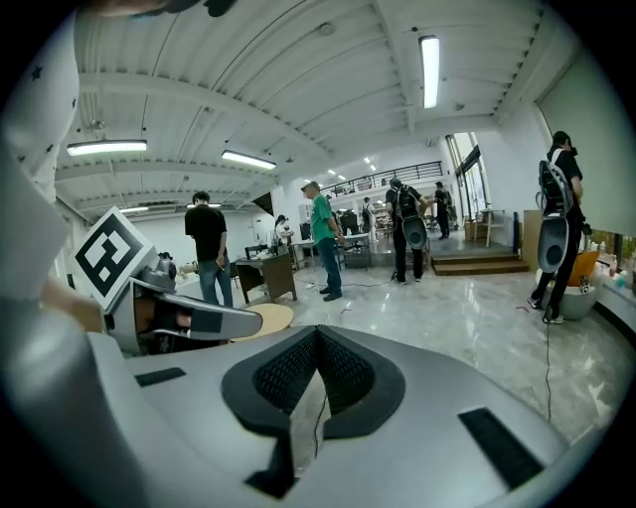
What is the distance between the camera and the spot at pixel (382, 286)?
=> Roughly 7.2 ft
how far away is the spot at pixel (270, 151) from the camera in this shot
=> Roughly 9.3 ft
What is the Euclidean distance between the spot at pixel (211, 151) and the spot at pixel (329, 293)?
=> Roughly 11.3 ft
Between the spot at pixel (300, 194) and the spot at pixel (329, 293), which is at greater depth?
=> The spot at pixel (300, 194)
Depth of the spot at pixel (265, 135) from the viewer?
=> Roughly 7.4 ft
Tell me the distance from the camera to the spot at pixel (307, 315).
=> Roughly 5.8 ft
Looking at this photo, what's the depth of the spot at pixel (211, 151)?
=> Roughly 7.3 ft
Between the spot at pixel (300, 194) and the spot at pixel (270, 151), what's the distance?
=> Roughly 5.8 ft
